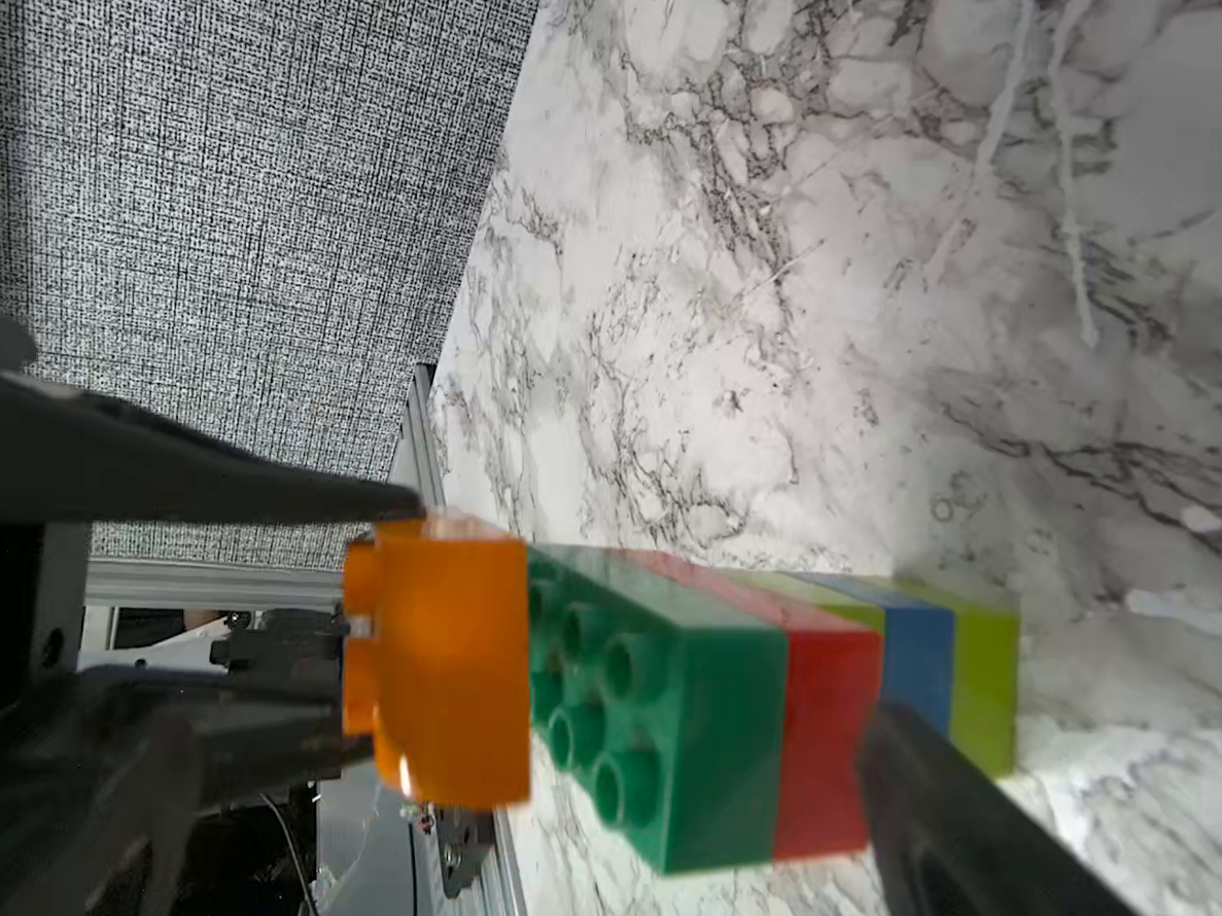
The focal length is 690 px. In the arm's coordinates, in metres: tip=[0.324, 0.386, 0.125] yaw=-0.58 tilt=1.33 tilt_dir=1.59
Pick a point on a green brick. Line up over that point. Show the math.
Green brick: pixel (660, 671)
Going straight down, the gripper lands at: (634, 757)
Gap right in the image ≈ 0.006 m
Gap up in the image ≈ 0.010 m
Image right, in the arm's axes = (cos(yaw), sin(yaw)) = (cos(-0.58), sin(-0.58)) = (0.836, -0.548)
Image up, in the arm's axes = (-sin(yaw), cos(yaw)) = (0.548, 0.836)
Move = gap right × image right + gap up × image up = 0.006 × (0.836, -0.548) + 0.010 × (0.548, 0.836) = (0.010, 0.005) m
Goal = tip + move = (0.324, 0.386) + (0.010, 0.005) = (0.334, 0.391) m
Distance to move = √(0.010² + 0.005²) = 0.011 m
Lined up before the move (within 0.02 m)? 0.011 < 0.02, so yes
